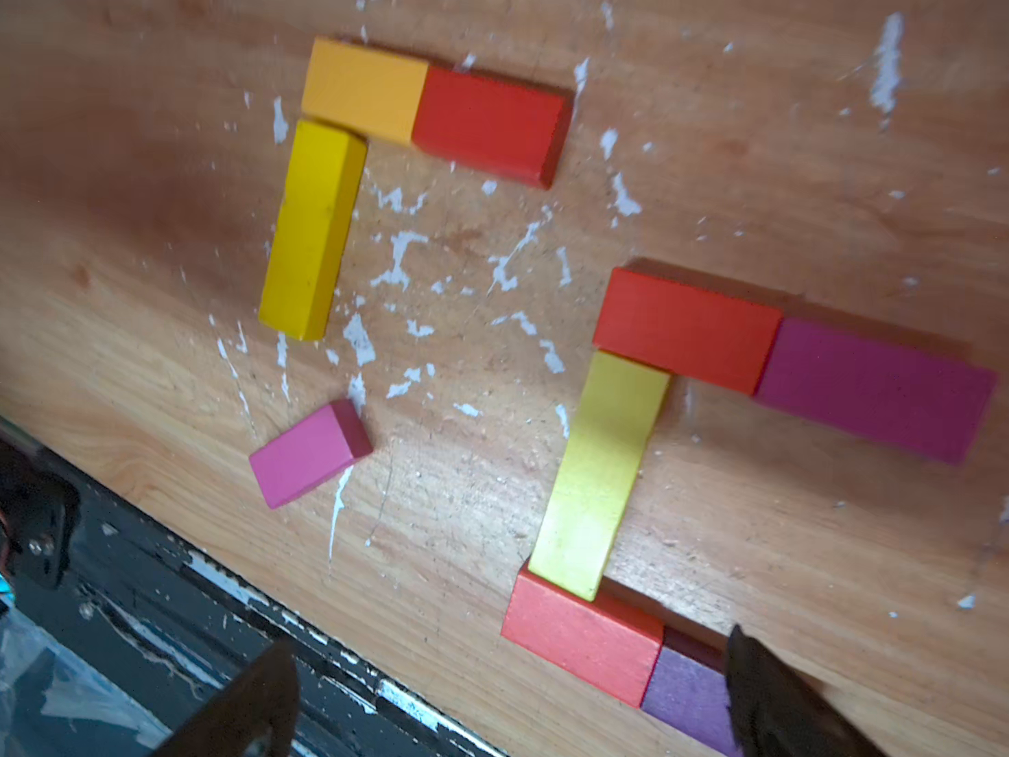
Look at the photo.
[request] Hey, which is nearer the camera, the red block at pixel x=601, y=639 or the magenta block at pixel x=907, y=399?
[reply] the magenta block
